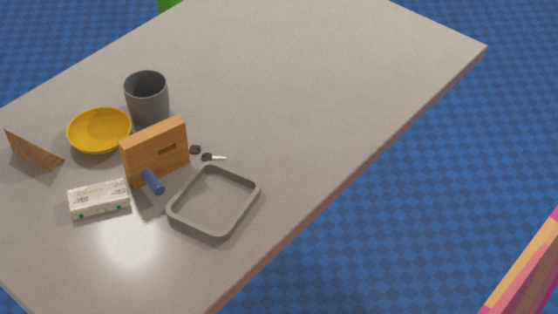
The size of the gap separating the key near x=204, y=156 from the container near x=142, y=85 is 10.4 centimeters.
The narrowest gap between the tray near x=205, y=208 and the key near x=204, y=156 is 1.3 centimeters.
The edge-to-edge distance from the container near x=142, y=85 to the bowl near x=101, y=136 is 0.7 centimeters.
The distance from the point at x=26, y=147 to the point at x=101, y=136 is 12.1 centimeters.
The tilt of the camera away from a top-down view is 43°.
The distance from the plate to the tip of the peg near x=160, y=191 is 4.5 centimeters.
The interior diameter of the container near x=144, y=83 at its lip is 7.0 centimeters.
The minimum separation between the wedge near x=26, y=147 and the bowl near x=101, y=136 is 2.6 centimeters.
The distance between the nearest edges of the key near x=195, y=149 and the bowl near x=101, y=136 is 8.3 centimeters.
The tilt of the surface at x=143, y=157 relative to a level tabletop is 90°.
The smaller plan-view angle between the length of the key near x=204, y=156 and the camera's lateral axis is 5°.
